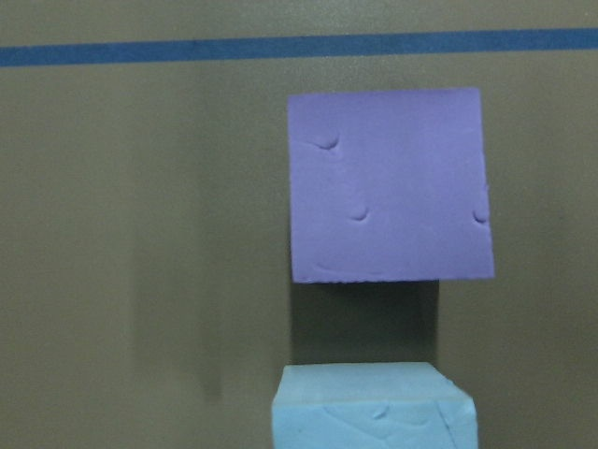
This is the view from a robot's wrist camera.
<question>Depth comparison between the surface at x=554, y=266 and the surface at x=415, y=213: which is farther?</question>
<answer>I think the surface at x=554, y=266.</answer>
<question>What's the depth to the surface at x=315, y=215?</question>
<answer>About 0.133m from the camera.</answer>
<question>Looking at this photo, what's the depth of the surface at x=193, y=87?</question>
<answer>That's 0.202m.</answer>
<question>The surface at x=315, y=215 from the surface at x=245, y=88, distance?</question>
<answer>Close to 0.095m.</answer>
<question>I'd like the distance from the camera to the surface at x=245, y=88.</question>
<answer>That's 0.201m.</answer>
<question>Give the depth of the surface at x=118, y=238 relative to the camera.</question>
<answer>I'd say 0.197m.</answer>
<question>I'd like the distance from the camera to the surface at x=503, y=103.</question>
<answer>The depth is 0.195m.</answer>
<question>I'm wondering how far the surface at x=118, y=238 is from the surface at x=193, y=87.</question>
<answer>Straight line: 0.078m.</answer>
